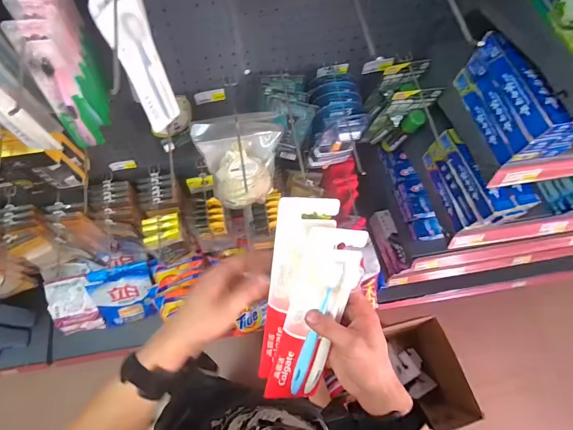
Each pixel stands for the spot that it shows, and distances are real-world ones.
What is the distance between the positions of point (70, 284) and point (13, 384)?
443mm

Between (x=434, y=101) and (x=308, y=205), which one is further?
(x=434, y=101)

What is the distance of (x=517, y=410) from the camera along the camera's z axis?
1.647 m

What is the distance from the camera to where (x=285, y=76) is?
673mm

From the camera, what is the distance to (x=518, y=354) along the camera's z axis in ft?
5.404

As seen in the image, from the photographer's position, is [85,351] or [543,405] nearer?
[85,351]

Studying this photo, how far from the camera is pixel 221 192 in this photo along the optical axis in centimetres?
72.3

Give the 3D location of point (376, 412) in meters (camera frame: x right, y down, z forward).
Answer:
(0.094, 0.213, 0.382)

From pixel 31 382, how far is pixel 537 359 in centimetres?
206.6

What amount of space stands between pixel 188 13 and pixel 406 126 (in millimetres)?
461

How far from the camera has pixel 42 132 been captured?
50.0cm

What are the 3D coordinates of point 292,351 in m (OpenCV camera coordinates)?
(0.005, 0.159, 0.400)

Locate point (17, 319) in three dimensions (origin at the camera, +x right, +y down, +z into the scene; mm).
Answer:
(-933, 364, 1094)

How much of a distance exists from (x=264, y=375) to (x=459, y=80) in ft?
1.890

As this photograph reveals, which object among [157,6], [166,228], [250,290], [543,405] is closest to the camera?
[250,290]

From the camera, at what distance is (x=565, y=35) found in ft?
1.471

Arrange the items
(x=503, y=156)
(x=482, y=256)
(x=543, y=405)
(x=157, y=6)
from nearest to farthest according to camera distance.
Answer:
(x=157, y=6) < (x=503, y=156) < (x=482, y=256) < (x=543, y=405)

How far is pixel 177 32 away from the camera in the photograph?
54.7 centimetres

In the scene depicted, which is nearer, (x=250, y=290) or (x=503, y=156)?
(x=250, y=290)

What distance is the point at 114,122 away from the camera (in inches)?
28.54

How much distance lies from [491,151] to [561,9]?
0.667ft

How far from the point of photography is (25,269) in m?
0.914

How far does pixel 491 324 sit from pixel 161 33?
180.0 cm
